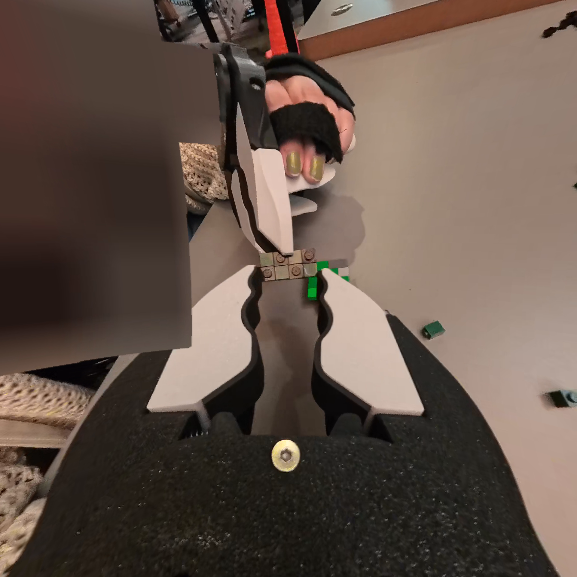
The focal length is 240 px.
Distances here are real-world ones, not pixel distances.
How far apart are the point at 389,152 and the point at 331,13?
36.2cm

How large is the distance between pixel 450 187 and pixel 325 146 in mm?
135

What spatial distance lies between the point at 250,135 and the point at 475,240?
0.589 ft

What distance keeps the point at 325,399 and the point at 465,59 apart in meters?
0.428

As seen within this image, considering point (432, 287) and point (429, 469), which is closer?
point (429, 469)

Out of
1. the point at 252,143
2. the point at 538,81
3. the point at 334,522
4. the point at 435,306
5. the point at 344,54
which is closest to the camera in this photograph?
the point at 334,522

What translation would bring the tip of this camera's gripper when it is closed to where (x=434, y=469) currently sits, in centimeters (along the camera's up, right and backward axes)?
(-4.5, 2.9, 9.6)

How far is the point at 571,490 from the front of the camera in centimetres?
11.5

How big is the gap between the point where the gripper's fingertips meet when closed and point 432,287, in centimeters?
11.3

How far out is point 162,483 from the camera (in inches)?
1.78

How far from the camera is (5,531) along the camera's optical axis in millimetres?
164

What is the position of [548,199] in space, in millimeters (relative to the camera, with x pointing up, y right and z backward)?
(67, 196, -182)

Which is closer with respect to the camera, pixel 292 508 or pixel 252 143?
pixel 292 508

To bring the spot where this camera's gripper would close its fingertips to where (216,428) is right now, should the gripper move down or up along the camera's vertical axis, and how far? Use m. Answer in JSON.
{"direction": "down", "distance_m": 0.043}

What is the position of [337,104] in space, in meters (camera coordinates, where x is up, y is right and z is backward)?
(0.137, 0.036, -0.180)

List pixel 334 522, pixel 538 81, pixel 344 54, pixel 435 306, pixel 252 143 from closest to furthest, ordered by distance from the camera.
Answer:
pixel 334 522 → pixel 252 143 → pixel 435 306 → pixel 538 81 → pixel 344 54

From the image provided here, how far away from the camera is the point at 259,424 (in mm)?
174

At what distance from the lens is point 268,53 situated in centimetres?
210.4

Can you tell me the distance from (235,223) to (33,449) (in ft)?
0.969

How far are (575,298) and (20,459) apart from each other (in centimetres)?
45.3

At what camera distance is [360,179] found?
0.254 metres

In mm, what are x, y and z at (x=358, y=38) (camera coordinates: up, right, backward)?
(387, 109, -374)

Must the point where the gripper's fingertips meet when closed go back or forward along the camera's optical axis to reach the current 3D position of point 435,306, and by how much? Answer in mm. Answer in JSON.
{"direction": "forward", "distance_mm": 30}

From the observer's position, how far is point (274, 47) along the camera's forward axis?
192.4 centimetres

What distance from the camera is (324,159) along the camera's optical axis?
0.151 m

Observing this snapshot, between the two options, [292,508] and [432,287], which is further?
[432,287]

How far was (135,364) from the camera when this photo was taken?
7.2 centimetres
